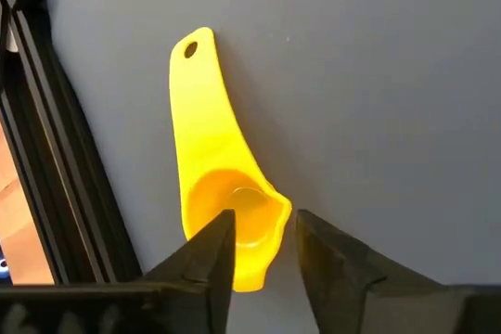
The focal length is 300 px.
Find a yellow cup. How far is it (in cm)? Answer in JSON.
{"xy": [216, 176], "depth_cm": 14.6}
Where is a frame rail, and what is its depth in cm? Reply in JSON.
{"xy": [41, 159], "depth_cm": 25.0}
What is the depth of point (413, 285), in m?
0.06
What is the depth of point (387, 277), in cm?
6.0
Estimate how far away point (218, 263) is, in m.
0.07
